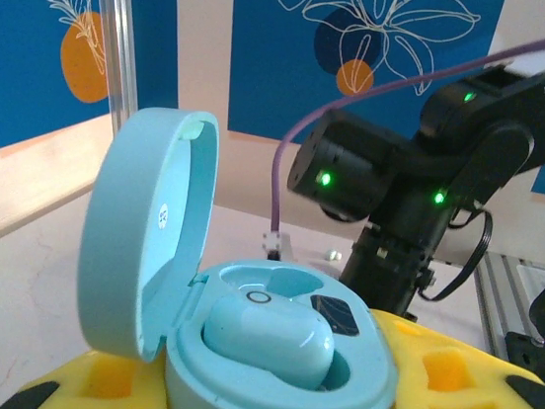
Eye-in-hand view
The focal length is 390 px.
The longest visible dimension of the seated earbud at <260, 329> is 2.1 cm.
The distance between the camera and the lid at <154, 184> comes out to 4.6 cm.
